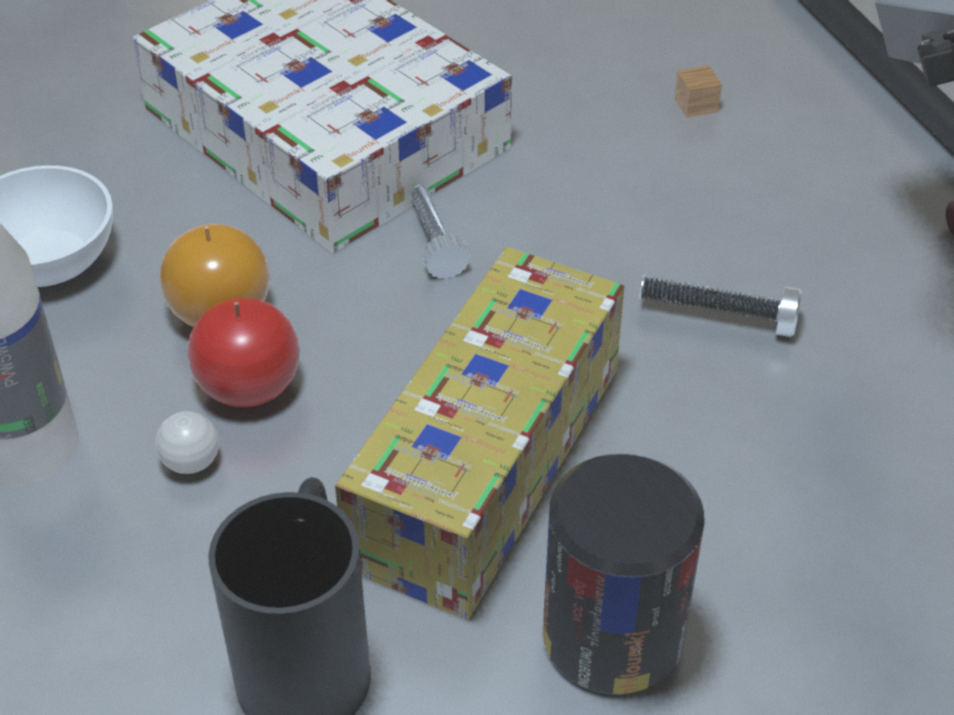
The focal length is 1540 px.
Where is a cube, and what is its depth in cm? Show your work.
Pixel: (698, 91)
Endpoints: (694, 67), (702, 115)
Apparent size = sqrt((702 - 694)^2 + (115 - 67)^2) = 49 px
Physical size: about 3.5 cm
Depth = focal length * physical size / apparent size = 1540 * 3.5 / 49 = 110.0 cm
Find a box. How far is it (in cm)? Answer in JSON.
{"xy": [482, 430], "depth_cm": 81.4}
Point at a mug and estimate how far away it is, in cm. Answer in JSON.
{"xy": [290, 572], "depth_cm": 78.1}
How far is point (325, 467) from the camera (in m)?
0.89
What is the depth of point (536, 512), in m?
0.87
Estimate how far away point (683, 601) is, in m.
0.75
